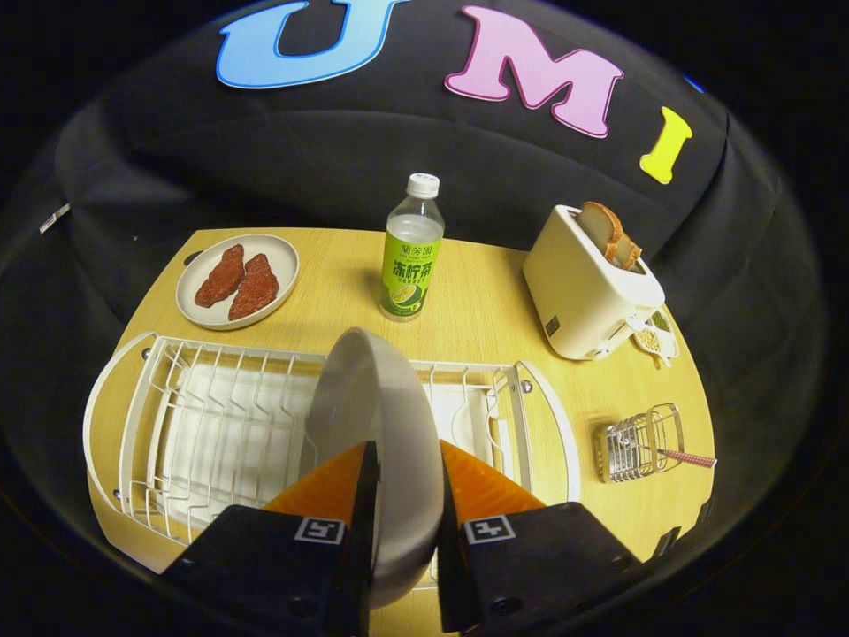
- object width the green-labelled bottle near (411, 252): 5.7 cm
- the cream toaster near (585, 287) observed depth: 30.5 cm
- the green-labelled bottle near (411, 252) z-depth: 28.3 cm
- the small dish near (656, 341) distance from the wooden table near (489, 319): 34.7 cm
